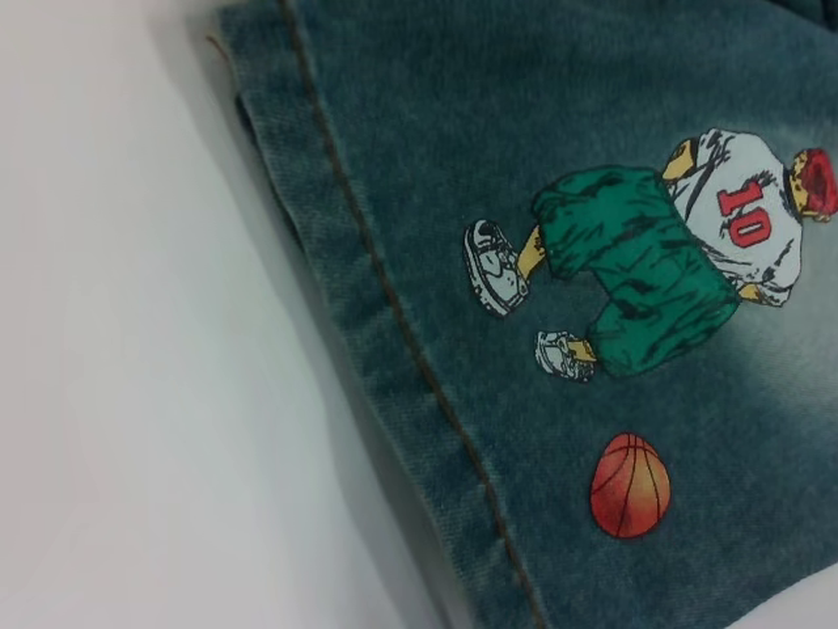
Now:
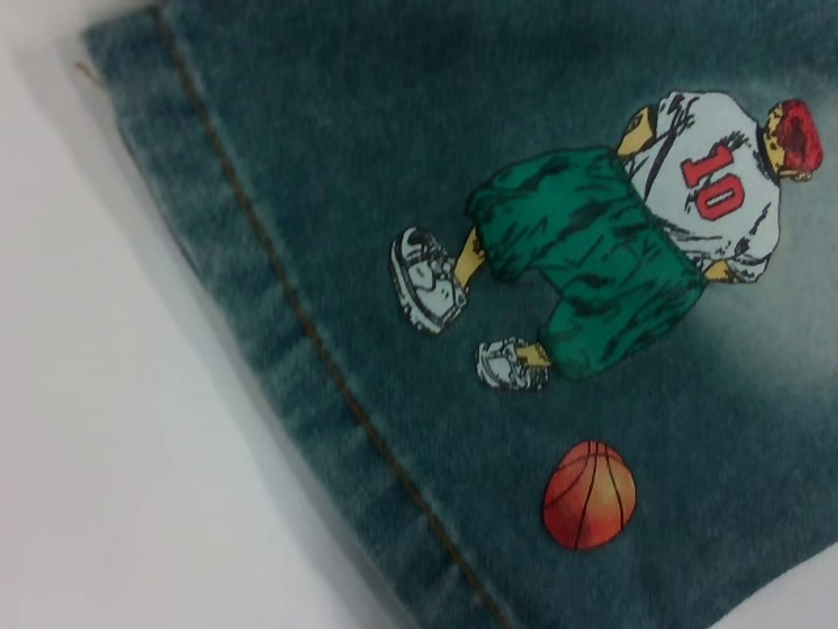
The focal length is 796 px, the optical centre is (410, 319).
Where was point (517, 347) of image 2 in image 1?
[569, 341]
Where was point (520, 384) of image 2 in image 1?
[570, 374]
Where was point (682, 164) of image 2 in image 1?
[718, 194]
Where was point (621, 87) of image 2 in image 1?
[668, 117]
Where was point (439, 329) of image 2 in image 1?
[505, 312]
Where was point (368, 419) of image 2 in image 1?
[440, 388]
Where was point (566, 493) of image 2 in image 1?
[610, 480]
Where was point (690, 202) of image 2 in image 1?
[724, 229]
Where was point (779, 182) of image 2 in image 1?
[802, 221]
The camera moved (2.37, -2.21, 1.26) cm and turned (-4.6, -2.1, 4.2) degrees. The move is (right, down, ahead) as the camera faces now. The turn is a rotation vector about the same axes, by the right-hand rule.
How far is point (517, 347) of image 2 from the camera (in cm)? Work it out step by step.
Same point in image 1: (569, 341)
Lens distortion: small
Corrected for the turn = (569, 341) rotated by (4.6, 2.1, -4.2) degrees = (599, 264)
Parallax in y = 264 - 347 = -83 px
Pixels from centre = 264 - 319 = -55 px
Depth = (focal length * move down - pixels from centre * move ahead) / parallax = (796 * (-2.21) - (-55) * 1.26) / (-83) = (-1759.16 - (-69.3)) / (-83) = -1689.86 / (-83) = 20.4 cm
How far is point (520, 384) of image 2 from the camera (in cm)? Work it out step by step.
Same point in image 1: (570, 374)
Lens distortion: small
Corrected for the turn = (570, 374) rotated by (4.6, 2.1, -4.2) degrees = (602, 297)
Parallax in y = 297 - 384 = -87 px
Pixels from centre = 297 - 319 = -22 px
Depth = (focal length * move down - pixels from centre * move ahead) / parallax = (796 * (-2.21) - (-22) * 1.26) / (-87) = (-1759.16 - (-27.72)) / (-87) = -1731.44 / (-87) = 19.9 cm
